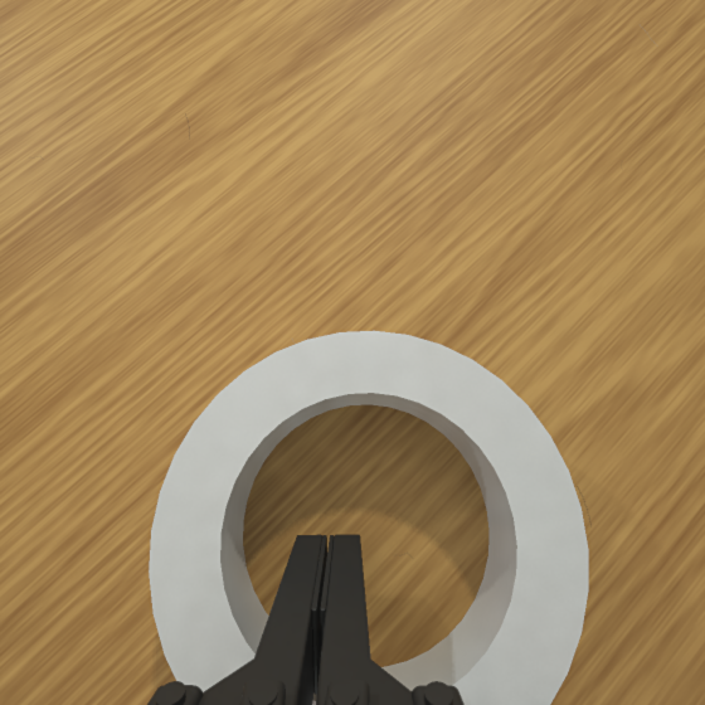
**Estimate the distance between the camera and the spot at pixel [431, 539].
Options: 21 cm | 14 cm**
14 cm

**Say the depth of the spot at pixel [616, 79].
Options: 11 cm | 18 cm**
18 cm

**Of the two, the spot at pixel [654, 256] and the spot at pixel [244, 5], which one is farther back?
Options: the spot at pixel [654, 256] | the spot at pixel [244, 5]**
the spot at pixel [244, 5]

**What distance is the spot at pixel [136, 194] from the camera at?
Options: 4 cm | 36 cm | 8 cm | 17 cm**
17 cm

**Distance of the spot at pixel [276, 338] from the lens?
Options: 27 cm | 15 cm | 9 cm | 5 cm**
15 cm

**In this image, is the spot at pixel [263, 145] over 36 cm away from the camera?
Options: Yes | No**
No

**Taking depth into account, what's the distance between the spot at pixel [263, 145] and the spot at pixel [616, 79]?
Options: 31 cm | 3 cm | 7 cm | 14 cm**
14 cm

